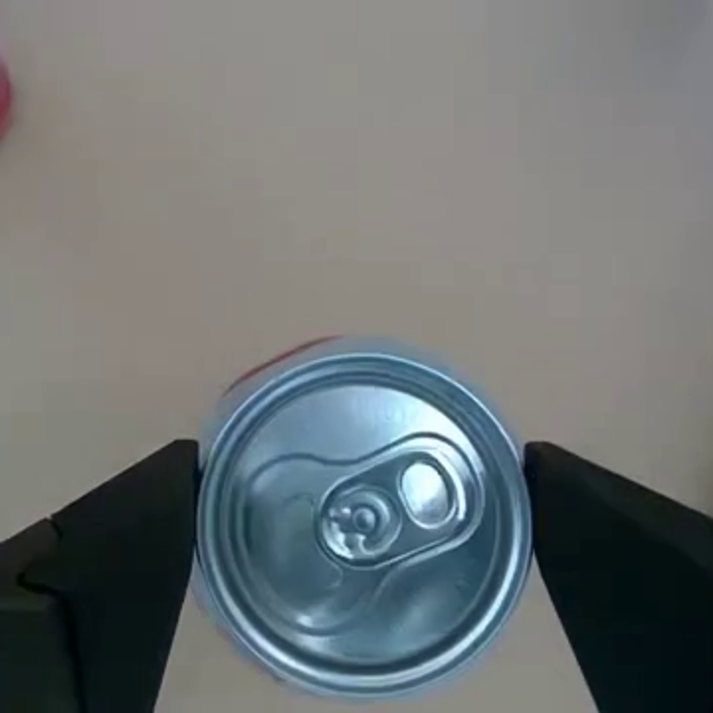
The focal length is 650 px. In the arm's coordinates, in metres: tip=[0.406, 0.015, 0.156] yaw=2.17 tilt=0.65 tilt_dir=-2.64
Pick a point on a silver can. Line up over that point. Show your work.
Silver can: pixel (367, 519)
Where the gripper would land: (363, 468)
Error right in the picture ≈ -0.001 m
Error up in the picture ≈ -0.009 m
Picture right, in the arm's axes = (cos(yaw), sin(yaw)) = (cos(2.17), sin(2.17)) = (-0.564, 0.826)
Picture up, in the arm's axes = (-sin(yaw), cos(yaw)) = (-0.826, -0.564)
Move = error right · picture right + error up · picture up = -0.001 · (-0.564, 0.826) + (-0.009) · (-0.826, -0.564) = (0.008, 0.004) m
New position = tip + move = (0.406, 0.015) + (0.008, 0.004) = (0.414, 0.019) m
Distance to move = √(0.008² + 0.004²) = 0.009 m
Lined up before moving (within 0.02 m)? 0.009 < 0.02, so yes
